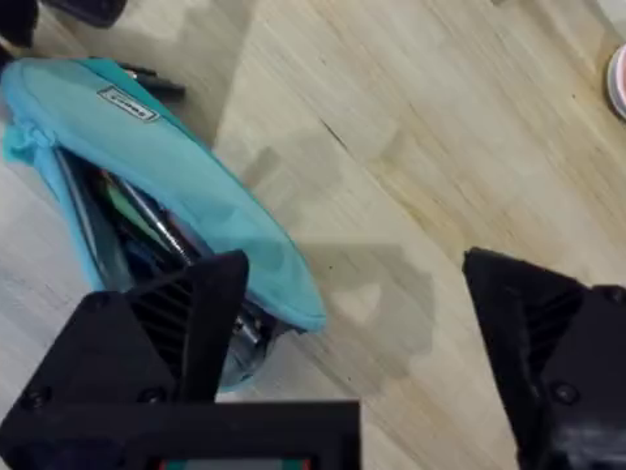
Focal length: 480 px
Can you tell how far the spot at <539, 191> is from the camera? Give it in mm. 407
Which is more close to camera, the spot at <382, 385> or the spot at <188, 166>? spot at <188, 166>
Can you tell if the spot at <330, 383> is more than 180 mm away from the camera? yes
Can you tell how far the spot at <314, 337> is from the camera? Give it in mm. 369
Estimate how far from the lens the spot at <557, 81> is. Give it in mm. 412
